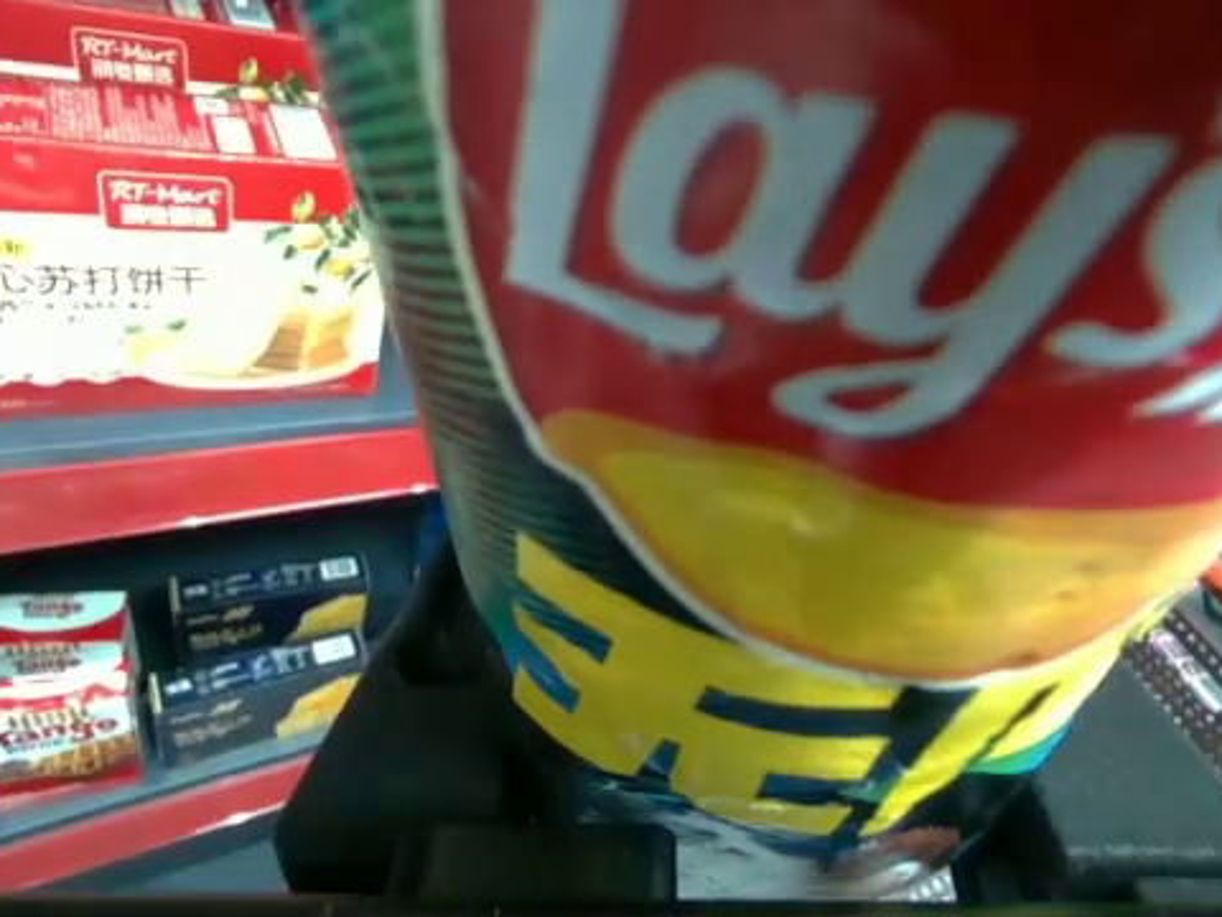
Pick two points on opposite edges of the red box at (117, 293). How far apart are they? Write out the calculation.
True size: about 14.9 cm
Edges: (117, 87), (117, 408)
Apparent size = 408 - 87 = 321 px
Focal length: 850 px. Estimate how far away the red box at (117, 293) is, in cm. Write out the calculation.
Depth = focal length * true size / apparent size = 850 * 14.9 / 321 = 39.5 cm
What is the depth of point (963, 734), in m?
0.065
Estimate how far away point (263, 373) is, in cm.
43.8
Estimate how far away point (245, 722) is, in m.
0.674
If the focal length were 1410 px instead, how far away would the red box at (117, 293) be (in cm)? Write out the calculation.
Depth = focal length * true size / apparent size = 1410 * 14.9 / 321 = 65.4 cm
